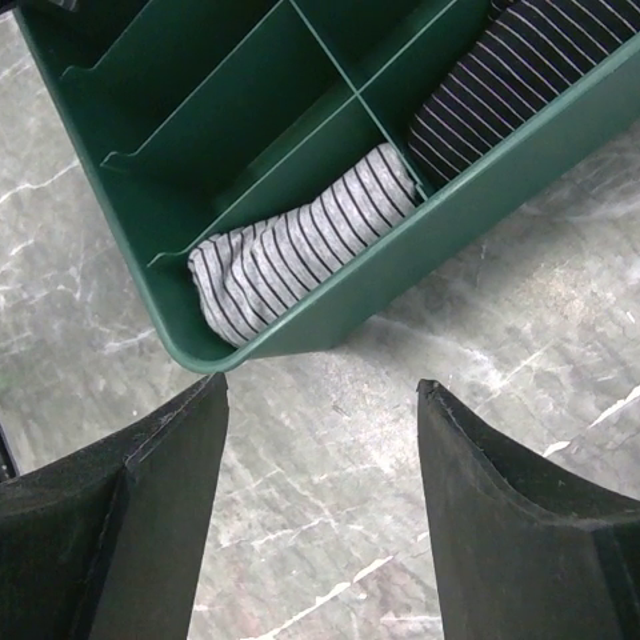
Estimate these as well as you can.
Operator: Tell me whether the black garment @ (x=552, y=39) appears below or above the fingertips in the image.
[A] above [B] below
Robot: [A]
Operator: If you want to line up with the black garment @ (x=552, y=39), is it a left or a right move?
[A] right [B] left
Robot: [A]
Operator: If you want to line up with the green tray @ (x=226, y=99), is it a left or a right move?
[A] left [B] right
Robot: [A]
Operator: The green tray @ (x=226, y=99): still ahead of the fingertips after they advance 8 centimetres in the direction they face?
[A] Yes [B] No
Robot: [A]
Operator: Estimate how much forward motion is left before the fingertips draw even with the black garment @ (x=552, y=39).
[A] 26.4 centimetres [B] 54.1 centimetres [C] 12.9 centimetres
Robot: [C]
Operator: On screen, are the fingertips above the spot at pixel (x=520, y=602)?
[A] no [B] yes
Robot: [B]
